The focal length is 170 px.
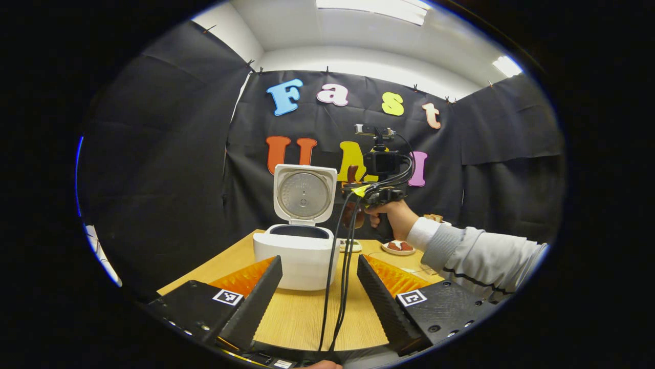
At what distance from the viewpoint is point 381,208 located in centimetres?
33.6

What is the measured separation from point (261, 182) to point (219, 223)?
1.438 ft

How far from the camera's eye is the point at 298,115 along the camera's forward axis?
1007 millimetres

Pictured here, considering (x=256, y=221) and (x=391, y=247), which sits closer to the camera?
(x=391, y=247)

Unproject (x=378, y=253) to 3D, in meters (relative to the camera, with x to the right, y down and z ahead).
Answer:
(0.243, 0.355, 0.684)

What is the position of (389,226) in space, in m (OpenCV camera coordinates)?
(0.139, 0.098, 0.335)

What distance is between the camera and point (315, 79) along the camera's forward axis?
99.4cm

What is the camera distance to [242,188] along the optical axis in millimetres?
983

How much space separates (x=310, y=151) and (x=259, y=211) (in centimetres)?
56.1

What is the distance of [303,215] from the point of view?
2.093 ft

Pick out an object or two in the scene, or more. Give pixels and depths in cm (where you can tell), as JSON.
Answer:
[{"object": "spoon", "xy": [353, 215]}, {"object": "grey sleeve", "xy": [476, 259]}, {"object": "white rice cooker", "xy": [294, 256], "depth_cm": 33.5}, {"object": "wooden table", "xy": [302, 318]}]

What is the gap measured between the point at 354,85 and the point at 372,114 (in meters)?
0.32

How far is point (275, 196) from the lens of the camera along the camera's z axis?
0.60m

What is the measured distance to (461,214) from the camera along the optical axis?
90.5cm

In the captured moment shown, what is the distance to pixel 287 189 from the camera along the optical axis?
2.018ft

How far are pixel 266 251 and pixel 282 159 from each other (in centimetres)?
78.7

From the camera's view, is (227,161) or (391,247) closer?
(391,247)
